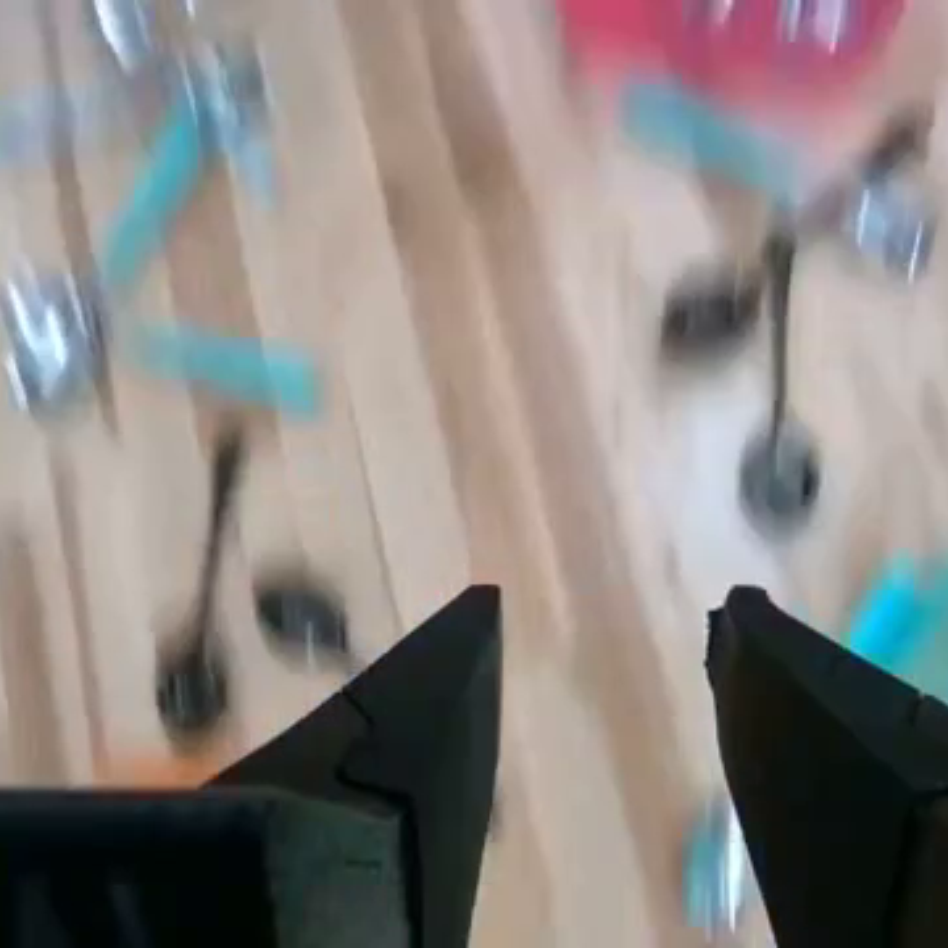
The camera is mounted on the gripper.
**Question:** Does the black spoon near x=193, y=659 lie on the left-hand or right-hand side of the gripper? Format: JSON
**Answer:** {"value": "left"}

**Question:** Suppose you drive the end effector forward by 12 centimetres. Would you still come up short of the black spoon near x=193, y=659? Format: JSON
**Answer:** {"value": true}

